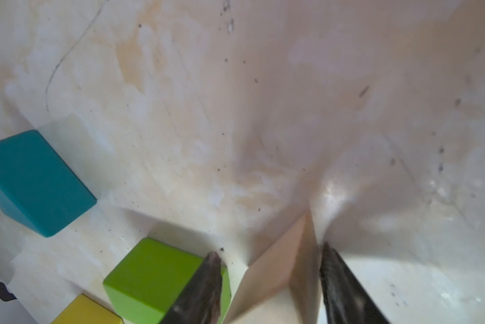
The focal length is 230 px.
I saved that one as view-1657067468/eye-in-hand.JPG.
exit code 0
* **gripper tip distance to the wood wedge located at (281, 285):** 2 cm
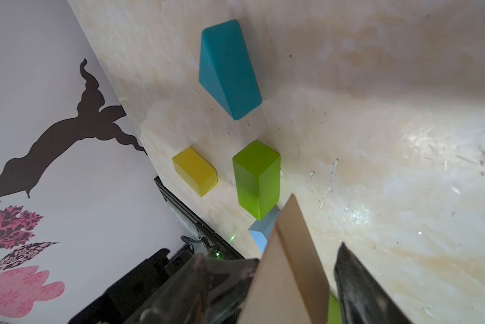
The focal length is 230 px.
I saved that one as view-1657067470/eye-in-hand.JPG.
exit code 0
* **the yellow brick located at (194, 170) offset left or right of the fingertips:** left: 11 cm
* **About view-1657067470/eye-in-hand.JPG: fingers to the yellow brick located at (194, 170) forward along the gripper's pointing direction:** 19 cm
